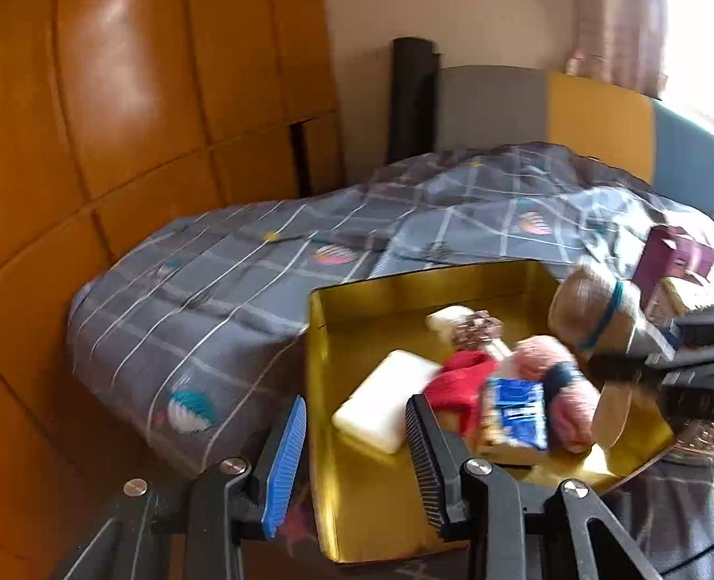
distance from camera to the spot at pixel 525,278? (Unit: cm) Leave out the unit.
37.5
Point to a red cloth.
460,386
What is the distance between the camera and the spot at pixel 461,472? (Unit: cm) Leave out the unit.
7.3
Point to the gold box, then give the depth in cm.
357,483, 22.2 cm
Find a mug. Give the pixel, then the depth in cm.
Can't see any mug.
Locate the white block with one point.
384,407
